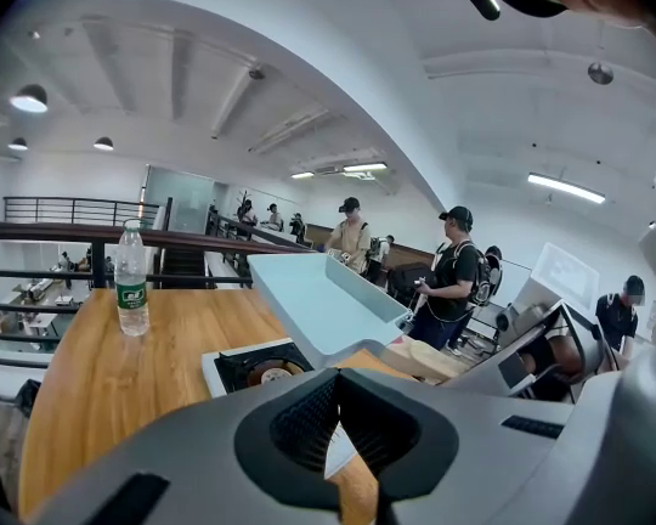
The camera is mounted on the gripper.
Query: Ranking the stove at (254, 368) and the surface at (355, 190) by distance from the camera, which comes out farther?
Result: In terms of distance to the camera, between the stove at (254, 368) and the surface at (355, 190) the larger belongs to the surface at (355, 190).
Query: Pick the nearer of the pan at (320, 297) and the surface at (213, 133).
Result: In the comparison between the pan at (320, 297) and the surface at (213, 133), the closer to the camera is the pan at (320, 297).
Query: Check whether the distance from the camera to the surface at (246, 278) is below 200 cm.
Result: yep
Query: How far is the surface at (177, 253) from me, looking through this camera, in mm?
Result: The distance between the lens and the surface at (177, 253) is 3881 mm.
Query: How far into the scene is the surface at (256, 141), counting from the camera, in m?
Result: The distance from the camera to the surface at (256, 141) is 4.771 m.
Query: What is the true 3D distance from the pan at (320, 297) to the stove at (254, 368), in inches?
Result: The segment joining the pan at (320, 297) and the stove at (254, 368) has a length of 9.0 in.
